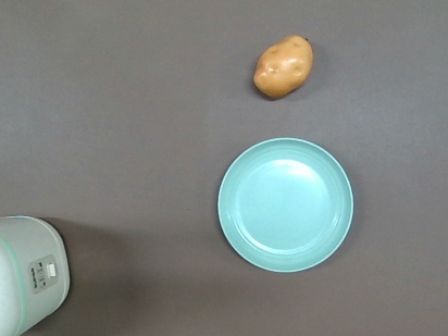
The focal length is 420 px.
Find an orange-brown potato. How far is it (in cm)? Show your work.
Location: (284, 66)
Edges: (254, 86), (312, 49)
Size in pixels = √((312 - 254)² + (86 - 49)²) = 69 px
True size ≈ 9.3 cm
Distance from the camera = focal length · true size / size in pixels = 420 · 9.3 / 69 = 56.6 cm
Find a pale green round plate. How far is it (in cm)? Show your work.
Location: (286, 204)
Edges: (218, 205), (353, 205)
Size in pixels = 353 - 218 = 135 px
True size ≈ 20.0 cm
Distance from the camera = focal length · true size / size in pixels = 420 · 20.0 / 135 = 62.2 cm
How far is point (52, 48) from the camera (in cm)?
62.9
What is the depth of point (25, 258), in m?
0.54
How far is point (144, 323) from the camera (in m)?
0.67
